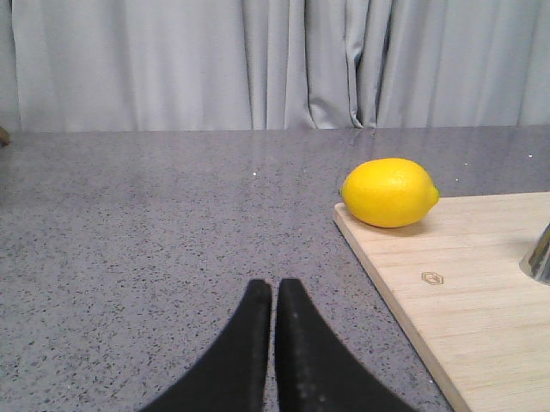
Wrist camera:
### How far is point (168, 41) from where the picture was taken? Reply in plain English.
The estimated depth of point (168, 41) from the camera is 69.6 cm.

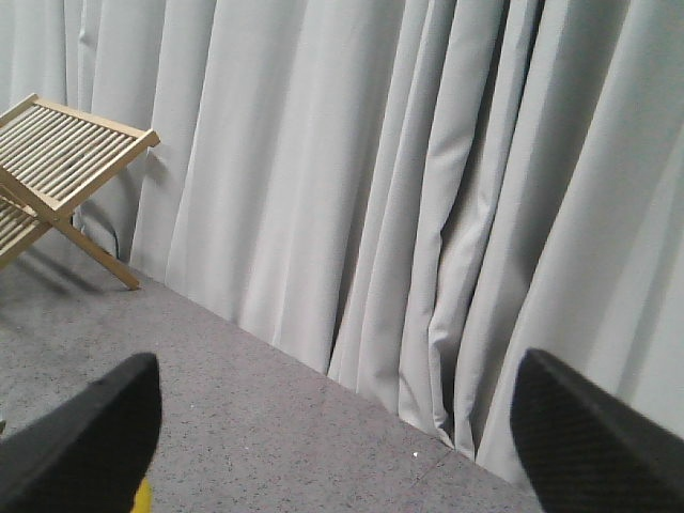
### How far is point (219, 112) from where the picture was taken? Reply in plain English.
The estimated depth of point (219, 112) from the camera is 81.9 cm.

